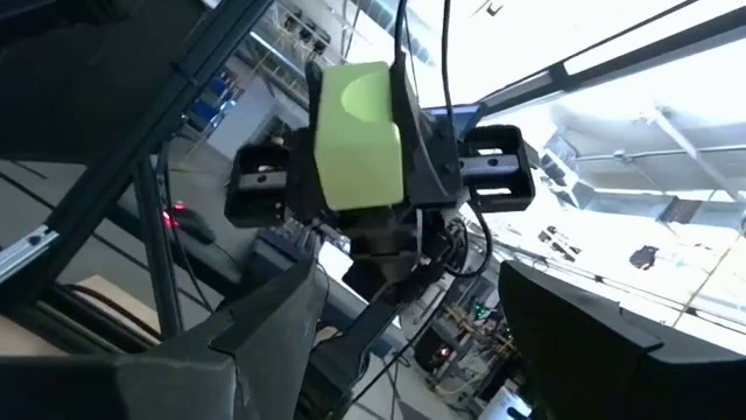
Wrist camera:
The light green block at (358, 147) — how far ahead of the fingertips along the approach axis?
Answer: Roughly 0.033 m.
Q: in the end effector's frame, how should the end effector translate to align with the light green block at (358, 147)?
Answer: It needs 0.018 m left and 0.030 m up.
